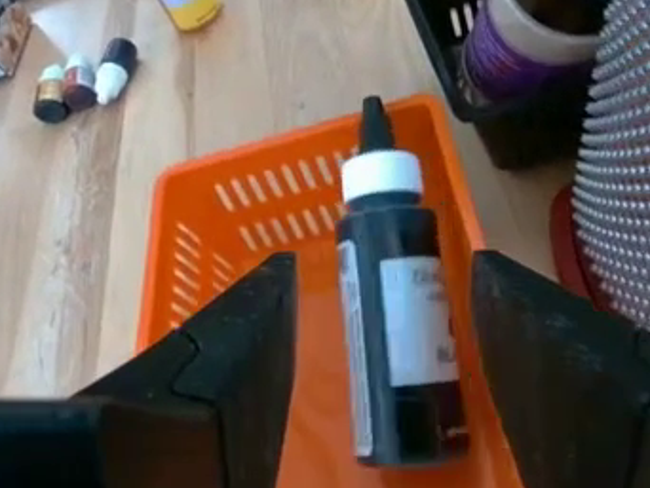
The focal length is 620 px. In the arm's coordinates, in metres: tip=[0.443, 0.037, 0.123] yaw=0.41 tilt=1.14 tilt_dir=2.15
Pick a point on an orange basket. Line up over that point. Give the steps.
Orange basket: at (249, 204)
Spot straight below the gripper: (486, 478)
Error right in the picture ~ -0.071 m
Error up in the picture ~ 0.100 m
Picture right, in the arm's axes = (cos(yaw), sin(yaw)) = (cos(0.41), sin(0.41)) = (0.917, 0.399)
Picture up, in the arm's axes = (-sin(yaw), cos(yaw)) = (-0.399, 0.917)
Move = error right * picture right + error up * picture up = -0.071 * (0.917, 0.399) + 0.100 * (-0.399, 0.917) = (-0.105, 0.063) m
Target = tip + move = (0.443, 0.037) + (-0.105, 0.063) = (0.338, 0.100) m
Length of the move = sqrt((-0.105)**2 + 0.063**2) = 0.122 m
Already lined up (within 0.02 m)? 0.122 >= 0.02, so no
